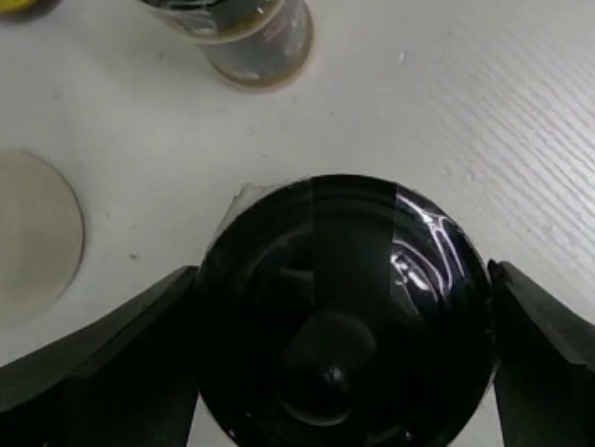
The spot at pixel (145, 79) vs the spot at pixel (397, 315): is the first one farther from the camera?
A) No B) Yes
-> B)
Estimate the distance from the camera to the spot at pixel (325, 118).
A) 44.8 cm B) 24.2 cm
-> B)
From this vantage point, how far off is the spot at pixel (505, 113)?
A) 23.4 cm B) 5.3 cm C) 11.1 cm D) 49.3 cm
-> A)
